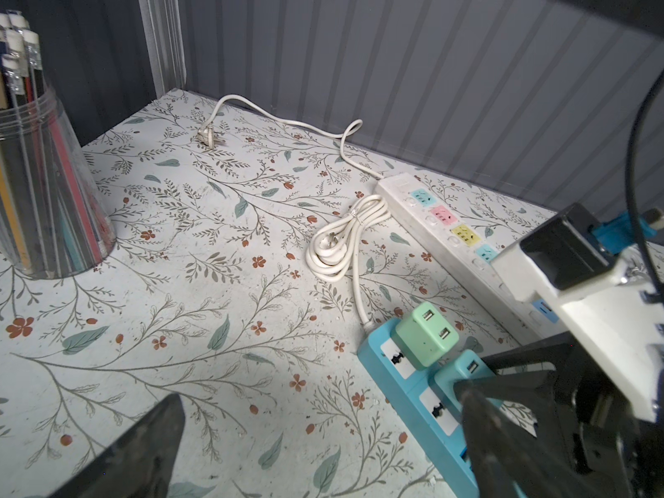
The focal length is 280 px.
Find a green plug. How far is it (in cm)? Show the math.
Location: (425, 336)
Edge pixels: (403, 353), (444, 318)
Size in pixels = sqrt((444 - 403)^2 + (353 - 318)^2) = 54 px
True size: about 4.8 cm
Distance from the camera = focal length * true size / size in pixels = 280 * 4.8 / 54 = 24.9 cm
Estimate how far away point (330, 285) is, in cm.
33.3
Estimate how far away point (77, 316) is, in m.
0.250
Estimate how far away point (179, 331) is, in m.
0.262
